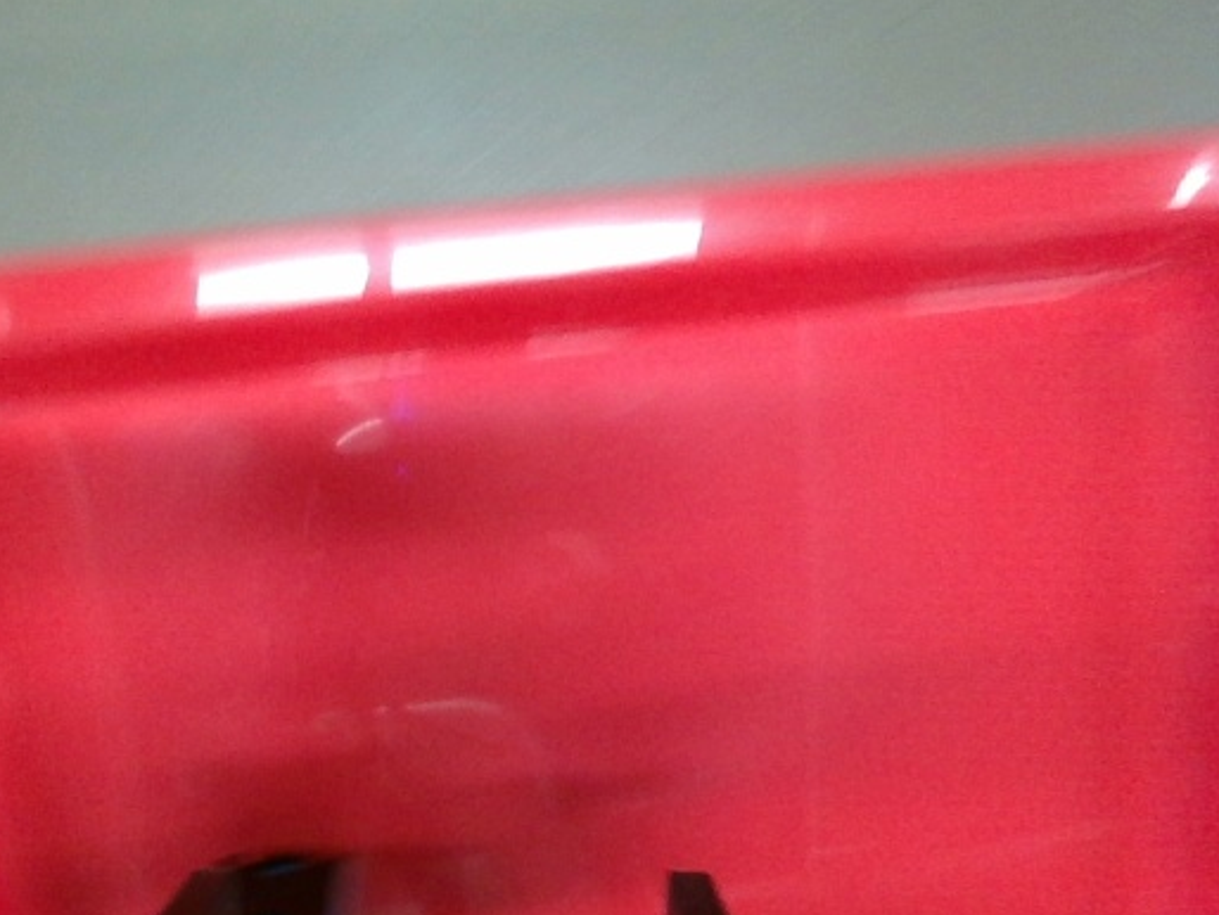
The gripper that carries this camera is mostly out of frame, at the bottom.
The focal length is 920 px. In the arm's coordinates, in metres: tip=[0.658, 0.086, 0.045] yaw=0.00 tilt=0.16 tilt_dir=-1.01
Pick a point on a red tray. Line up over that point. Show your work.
Red tray: pixel (783, 539)
Going straight down, the gripper lands at: (446, 782)
Offset right in the picture ≈ 0.079 m
Offset up in the picture ≈ 0.054 m
Picture right, in the arm's axes = (cos(yaw), sin(yaw)) = (cos(0.00), sin(0.00)) = (1.000, 0.000)
Picture up, in the arm's axes = (-sin(yaw), cos(yaw)) = (0.000, 1.000)
Move = offset right * picture right + offset up * picture up = 0.079 * (1.000, 0.000) + 0.054 * (0.000, 1.000) = (0.079, 0.054) m
Goal = tip + move = (0.658, 0.086) + (0.079, 0.054) = (0.737, 0.140) m
Length of the move = sqrt(0.079^2 + 0.054^2) = 0.096 m
Lined up to begin with (within 0.02 m)? 0.096 >= 0.02, so no
